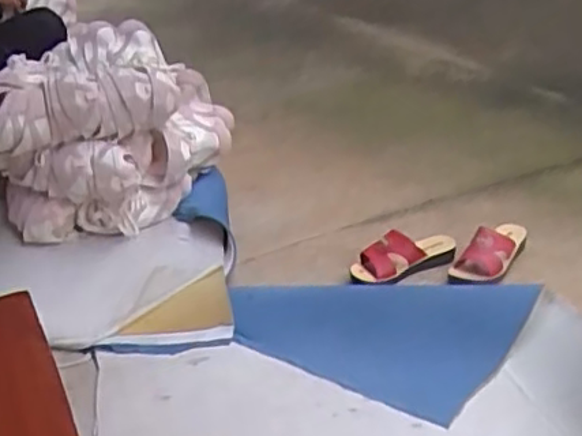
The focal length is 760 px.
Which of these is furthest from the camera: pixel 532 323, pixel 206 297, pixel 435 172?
pixel 435 172

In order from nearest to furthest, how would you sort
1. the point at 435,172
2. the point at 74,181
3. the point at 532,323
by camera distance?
the point at 532,323 → the point at 74,181 → the point at 435,172

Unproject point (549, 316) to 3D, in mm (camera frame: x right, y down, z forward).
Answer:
(410, 156, 1196)

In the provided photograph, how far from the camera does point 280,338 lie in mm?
1310

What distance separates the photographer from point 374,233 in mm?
1614

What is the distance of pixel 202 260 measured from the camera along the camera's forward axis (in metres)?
1.457

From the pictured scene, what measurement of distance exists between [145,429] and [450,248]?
666mm

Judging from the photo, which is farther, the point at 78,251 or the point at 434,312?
the point at 78,251

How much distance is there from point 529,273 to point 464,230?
181 mm

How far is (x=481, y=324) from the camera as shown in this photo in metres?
1.230

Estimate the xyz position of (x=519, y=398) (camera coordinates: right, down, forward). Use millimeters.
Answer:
(331, 261, 1093)

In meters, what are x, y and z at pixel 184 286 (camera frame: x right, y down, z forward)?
(-0.197, 0.128, 1.410)

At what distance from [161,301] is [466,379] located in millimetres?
565

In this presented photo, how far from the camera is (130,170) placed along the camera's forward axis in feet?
5.136

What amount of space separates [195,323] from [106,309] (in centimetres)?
23.5

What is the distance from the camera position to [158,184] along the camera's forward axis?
165.2 cm

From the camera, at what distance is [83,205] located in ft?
5.327

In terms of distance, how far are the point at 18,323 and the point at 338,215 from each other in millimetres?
796

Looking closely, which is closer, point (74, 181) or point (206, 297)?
point (206, 297)

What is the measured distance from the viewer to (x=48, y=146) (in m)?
1.520

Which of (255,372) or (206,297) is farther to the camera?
(206,297)

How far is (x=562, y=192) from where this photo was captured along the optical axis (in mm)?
1695

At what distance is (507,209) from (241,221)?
1.876 feet
